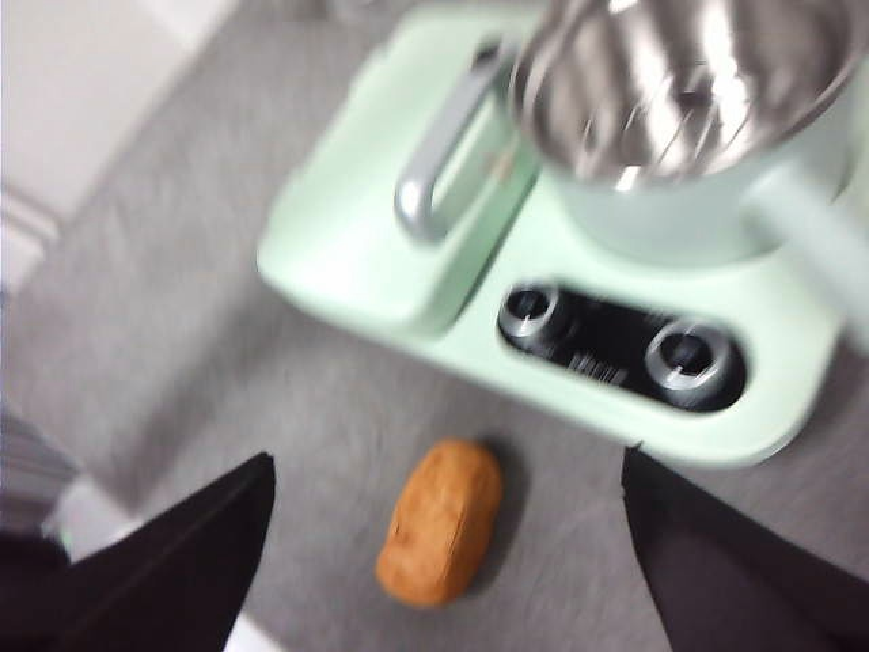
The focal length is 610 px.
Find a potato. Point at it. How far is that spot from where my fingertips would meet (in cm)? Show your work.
Where the fingertips would meet: pixel (450, 471), depth: about 12.3 cm
Potato: pixel (439, 535), depth: about 32.8 cm
Ahead = object depth - fingertip depth = 32.8 - 12.3 = 20.5 cm
Right of the fingertips: about -0.4 cm
Down from the fingertips: about 8.4 cm
Straight-line distance = sqrt(ahead^2 + right^2 + down^2) = sqrt(20.5^2 + (-0.4)^2 + 8.4^2) = 22.2 cm
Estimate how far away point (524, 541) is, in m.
0.352
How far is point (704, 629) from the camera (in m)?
0.090
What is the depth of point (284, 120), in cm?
65.6
